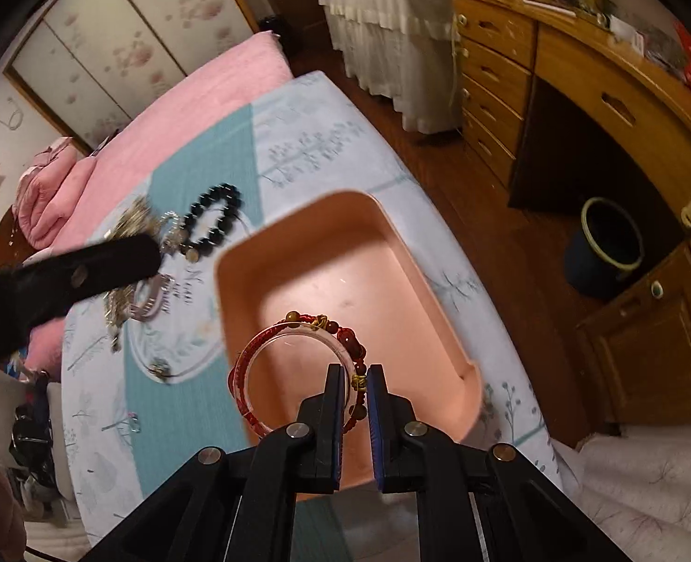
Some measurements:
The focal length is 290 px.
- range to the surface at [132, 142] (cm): 110
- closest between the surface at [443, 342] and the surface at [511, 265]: surface at [443, 342]
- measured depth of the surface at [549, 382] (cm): 66
